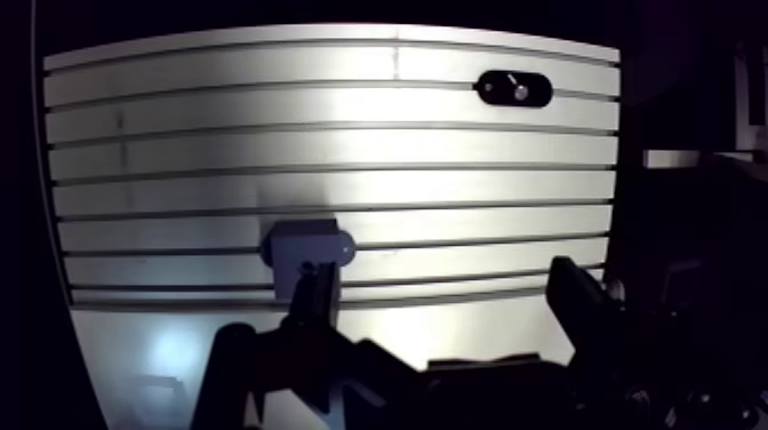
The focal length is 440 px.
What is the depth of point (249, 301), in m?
0.555
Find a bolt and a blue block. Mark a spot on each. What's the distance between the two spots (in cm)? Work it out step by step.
Bolt: at (521, 89), depth ≈ 47.3 cm
Blue block: at (304, 254), depth ≈ 47.4 cm
Offset in the image plane ≈ 31.1 cm
Depth offset = 47.4 − 47.3 = 0.1 cm
Total distance = √(offset in the image plane² + depth offset²) = √(31.1² + 0.1²) = 31.1 cm
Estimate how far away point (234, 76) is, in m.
0.483
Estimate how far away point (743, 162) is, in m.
1.668
